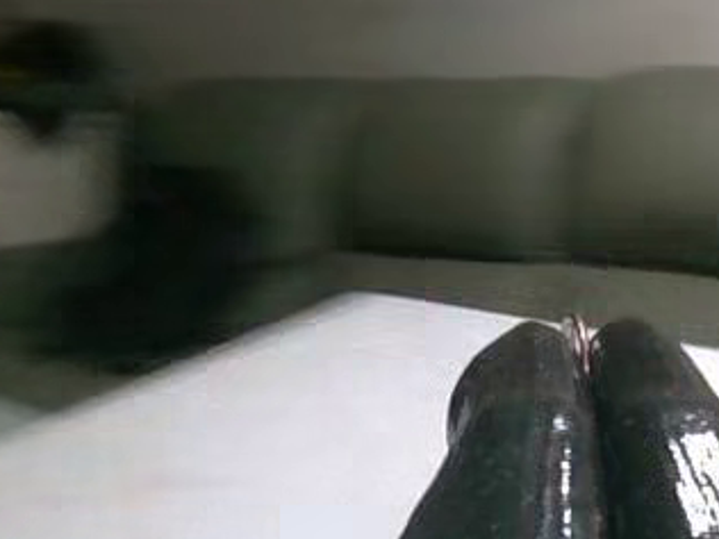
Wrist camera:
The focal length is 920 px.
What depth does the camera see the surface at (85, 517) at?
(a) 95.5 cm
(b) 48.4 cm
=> (b) 48.4 cm
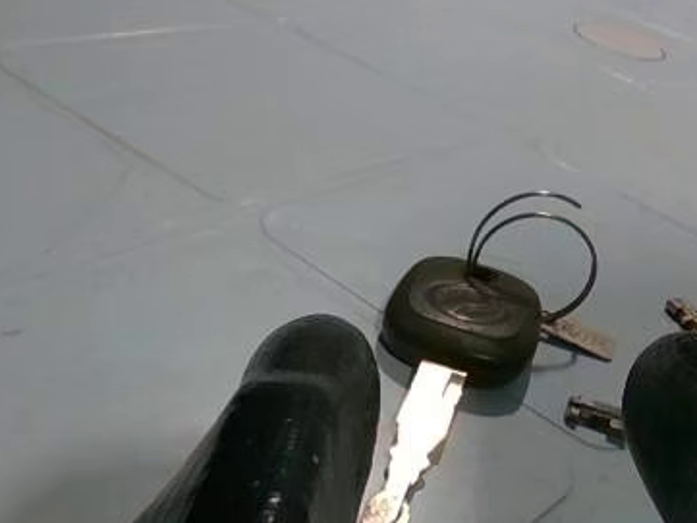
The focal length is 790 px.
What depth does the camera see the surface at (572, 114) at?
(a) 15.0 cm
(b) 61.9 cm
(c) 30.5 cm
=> (c) 30.5 cm
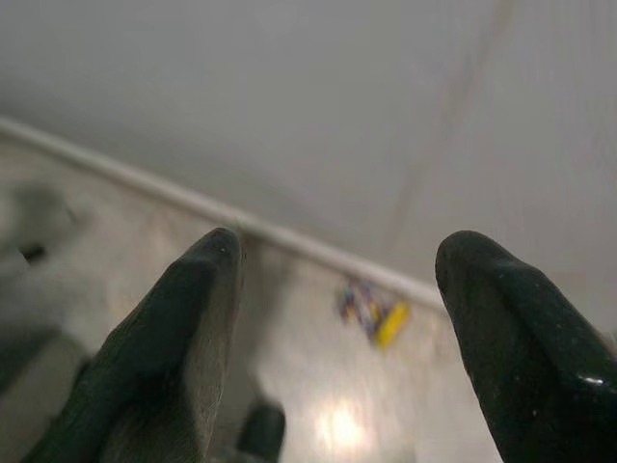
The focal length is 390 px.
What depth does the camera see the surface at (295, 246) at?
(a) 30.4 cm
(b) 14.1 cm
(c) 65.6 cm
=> (c) 65.6 cm
